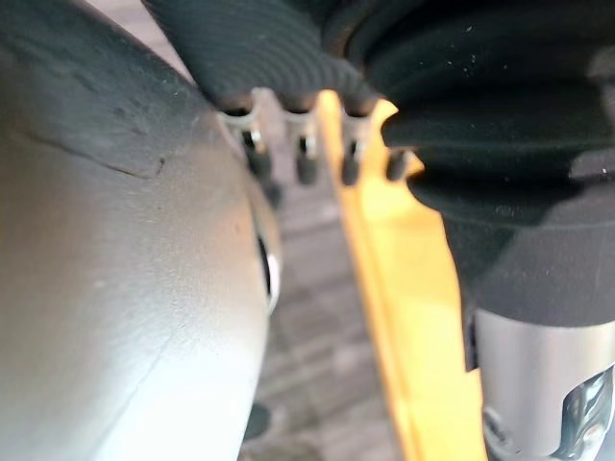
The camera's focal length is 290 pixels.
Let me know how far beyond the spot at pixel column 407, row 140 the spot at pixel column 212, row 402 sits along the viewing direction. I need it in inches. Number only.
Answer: 0.8
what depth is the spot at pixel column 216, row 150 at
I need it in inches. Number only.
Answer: 3.9
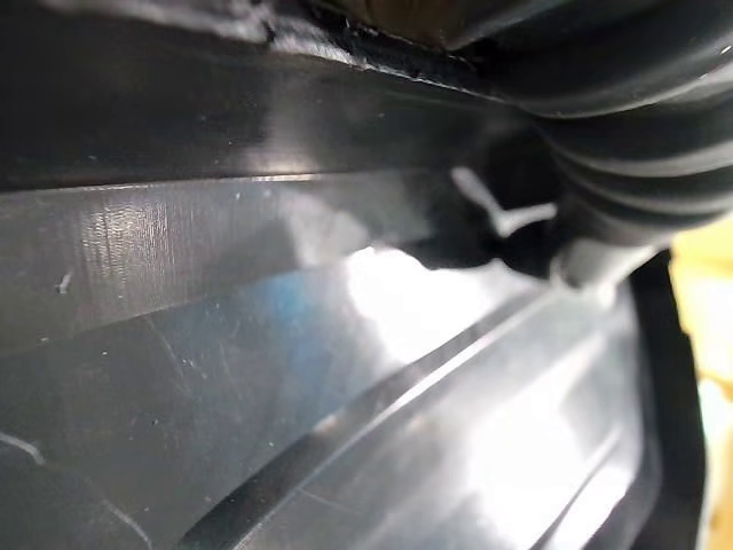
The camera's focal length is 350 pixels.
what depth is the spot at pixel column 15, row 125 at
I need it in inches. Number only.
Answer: 2.2
